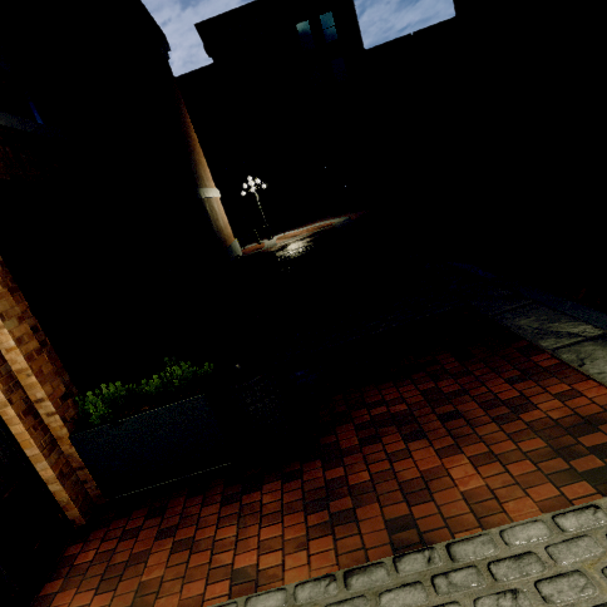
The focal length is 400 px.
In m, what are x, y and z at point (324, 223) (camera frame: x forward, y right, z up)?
(24.09, 1.20, 4.60)

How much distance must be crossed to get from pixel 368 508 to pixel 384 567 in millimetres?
528

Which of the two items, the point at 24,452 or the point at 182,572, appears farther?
the point at 24,452

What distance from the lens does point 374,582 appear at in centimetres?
240

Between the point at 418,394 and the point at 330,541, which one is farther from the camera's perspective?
the point at 418,394

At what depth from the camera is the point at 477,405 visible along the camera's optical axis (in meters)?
3.78

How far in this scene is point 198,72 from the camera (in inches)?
1355

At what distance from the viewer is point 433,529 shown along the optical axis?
267 centimetres

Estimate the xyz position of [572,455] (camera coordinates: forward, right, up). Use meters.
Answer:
(2.93, 1.97, -1.12)

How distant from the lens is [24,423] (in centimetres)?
357

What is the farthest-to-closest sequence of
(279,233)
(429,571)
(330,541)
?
(279,233) → (330,541) → (429,571)

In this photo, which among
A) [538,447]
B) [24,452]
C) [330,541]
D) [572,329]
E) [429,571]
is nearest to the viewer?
[429,571]

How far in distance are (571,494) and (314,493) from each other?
6.07ft

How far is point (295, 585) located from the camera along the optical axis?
2.53m

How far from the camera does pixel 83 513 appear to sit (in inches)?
153

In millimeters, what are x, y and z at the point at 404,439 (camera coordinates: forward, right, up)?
(3642, 928, -1262)

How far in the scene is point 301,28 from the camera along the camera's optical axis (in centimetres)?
3133

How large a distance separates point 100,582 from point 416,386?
3.47 m

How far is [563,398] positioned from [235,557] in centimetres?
308

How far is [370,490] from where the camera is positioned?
3166 mm

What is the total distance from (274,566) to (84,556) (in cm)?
192

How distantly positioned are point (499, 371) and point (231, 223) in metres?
36.3

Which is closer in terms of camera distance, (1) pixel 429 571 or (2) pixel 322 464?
(1) pixel 429 571
